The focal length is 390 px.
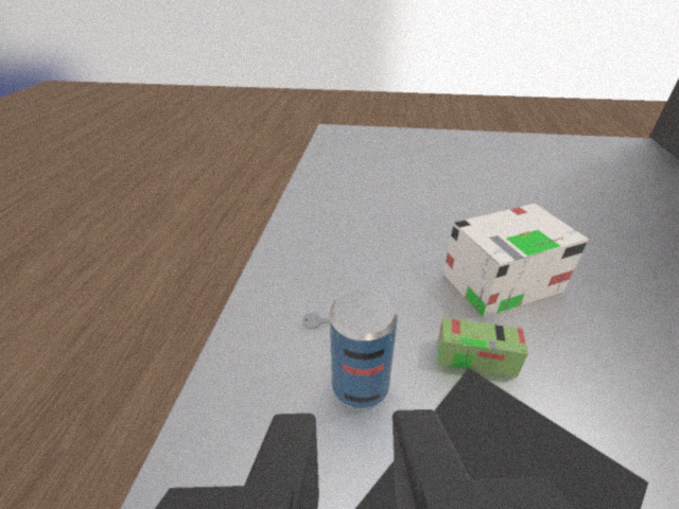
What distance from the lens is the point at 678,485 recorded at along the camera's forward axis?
36.4 centimetres

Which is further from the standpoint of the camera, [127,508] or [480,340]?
[480,340]

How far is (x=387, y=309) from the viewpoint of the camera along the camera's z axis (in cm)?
37.7

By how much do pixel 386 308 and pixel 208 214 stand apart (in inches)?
86.58

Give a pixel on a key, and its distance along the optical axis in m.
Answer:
(313,320), 0.523 m

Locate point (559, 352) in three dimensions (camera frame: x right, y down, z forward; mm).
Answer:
(273, 122, 484)

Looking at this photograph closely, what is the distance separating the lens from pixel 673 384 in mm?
448

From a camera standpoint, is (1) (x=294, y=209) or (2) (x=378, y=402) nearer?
(2) (x=378, y=402)

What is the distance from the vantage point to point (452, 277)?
579mm

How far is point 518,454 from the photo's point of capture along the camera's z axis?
0.363m

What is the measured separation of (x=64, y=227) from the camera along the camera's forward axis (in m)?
2.286

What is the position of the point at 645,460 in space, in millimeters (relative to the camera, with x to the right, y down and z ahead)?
(299, 202, 381)

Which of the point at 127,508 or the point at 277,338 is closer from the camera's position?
the point at 127,508

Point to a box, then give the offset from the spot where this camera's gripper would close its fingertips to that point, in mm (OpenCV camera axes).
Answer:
(521,451), offset (166, 132, 264)

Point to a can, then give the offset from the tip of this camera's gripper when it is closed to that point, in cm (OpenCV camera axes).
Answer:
[362,347], offset (1.7, 3.3, 25.6)

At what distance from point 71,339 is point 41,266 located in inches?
24.90

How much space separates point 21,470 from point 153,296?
78.3cm

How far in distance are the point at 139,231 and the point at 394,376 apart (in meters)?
2.180

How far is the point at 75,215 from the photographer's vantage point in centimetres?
238.6

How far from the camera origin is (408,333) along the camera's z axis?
51.0 centimetres
